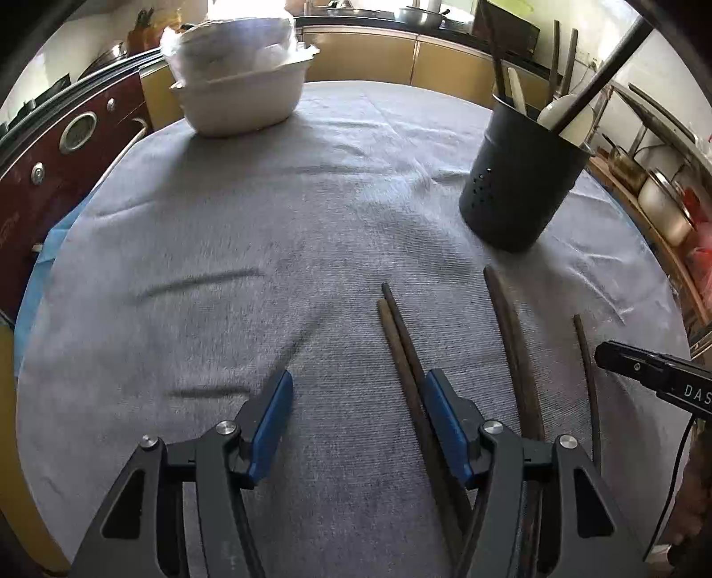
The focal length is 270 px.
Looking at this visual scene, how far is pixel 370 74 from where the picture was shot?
74.5 centimetres

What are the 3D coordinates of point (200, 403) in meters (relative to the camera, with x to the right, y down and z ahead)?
(-0.077, 0.048, 0.113)

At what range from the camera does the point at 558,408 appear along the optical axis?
4.82 inches

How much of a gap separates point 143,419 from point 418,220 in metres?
0.217

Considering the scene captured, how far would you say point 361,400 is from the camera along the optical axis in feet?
0.402

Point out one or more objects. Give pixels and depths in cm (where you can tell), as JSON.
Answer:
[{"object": "black perforated utensil holder", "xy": [521, 178], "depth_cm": 13.5}, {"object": "dark red appliance", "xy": [58, 160]}, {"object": "white lidded tub", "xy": [243, 96], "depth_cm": 20.3}, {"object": "round table", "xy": [223, 222], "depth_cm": 17.5}]

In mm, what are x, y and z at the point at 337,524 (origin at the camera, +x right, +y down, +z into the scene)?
(-8, 96, 91)

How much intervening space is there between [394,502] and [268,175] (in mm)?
245

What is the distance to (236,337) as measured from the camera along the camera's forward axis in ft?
0.437

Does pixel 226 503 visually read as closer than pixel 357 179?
Yes

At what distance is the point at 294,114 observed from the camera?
0.955 feet

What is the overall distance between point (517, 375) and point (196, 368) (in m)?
0.174

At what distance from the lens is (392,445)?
11.3 cm

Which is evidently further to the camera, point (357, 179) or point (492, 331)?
point (357, 179)

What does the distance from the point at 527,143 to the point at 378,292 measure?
130mm

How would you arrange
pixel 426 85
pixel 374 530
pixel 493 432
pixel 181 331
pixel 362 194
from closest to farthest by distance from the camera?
pixel 493 432, pixel 374 530, pixel 181 331, pixel 362 194, pixel 426 85

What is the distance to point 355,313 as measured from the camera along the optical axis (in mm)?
146

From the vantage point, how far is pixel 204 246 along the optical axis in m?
0.163
